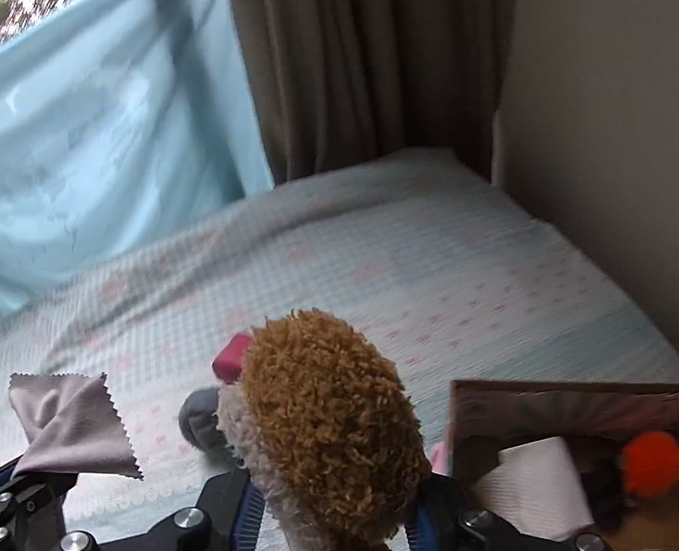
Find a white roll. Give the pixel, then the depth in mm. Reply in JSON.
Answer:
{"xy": [537, 477], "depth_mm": 275}

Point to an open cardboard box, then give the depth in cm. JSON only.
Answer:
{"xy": [581, 402], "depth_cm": 30.3}

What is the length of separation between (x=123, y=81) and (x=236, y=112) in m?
0.297

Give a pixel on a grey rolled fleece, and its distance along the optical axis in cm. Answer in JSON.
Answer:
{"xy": [200, 420], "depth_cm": 36.5}

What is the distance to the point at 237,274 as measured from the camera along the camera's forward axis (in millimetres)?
622

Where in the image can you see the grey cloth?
(75, 433)

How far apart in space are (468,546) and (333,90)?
83.8cm

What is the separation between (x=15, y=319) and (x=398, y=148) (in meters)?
0.992

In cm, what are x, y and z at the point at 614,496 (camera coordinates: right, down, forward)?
(27.9, 20.2, 26.6)

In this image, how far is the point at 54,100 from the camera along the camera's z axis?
0.691m

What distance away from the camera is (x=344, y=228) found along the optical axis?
0.664 metres

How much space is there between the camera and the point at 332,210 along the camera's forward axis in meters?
0.695

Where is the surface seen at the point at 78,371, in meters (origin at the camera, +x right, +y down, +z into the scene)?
(-0.429, 0.139, 0.518)

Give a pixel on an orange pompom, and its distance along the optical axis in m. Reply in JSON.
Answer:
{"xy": [651, 462], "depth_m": 0.254}

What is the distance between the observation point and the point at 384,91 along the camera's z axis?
815 mm

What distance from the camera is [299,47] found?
2.286ft

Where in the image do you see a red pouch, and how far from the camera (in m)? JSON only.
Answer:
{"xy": [231, 357], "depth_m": 0.450}

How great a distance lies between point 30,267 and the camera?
2.785ft

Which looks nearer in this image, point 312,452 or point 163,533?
point 163,533

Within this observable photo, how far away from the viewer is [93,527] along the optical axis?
316mm

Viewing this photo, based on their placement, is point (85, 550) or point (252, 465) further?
point (252, 465)

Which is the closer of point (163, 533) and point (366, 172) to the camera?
point (163, 533)

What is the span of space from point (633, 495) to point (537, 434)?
133 millimetres
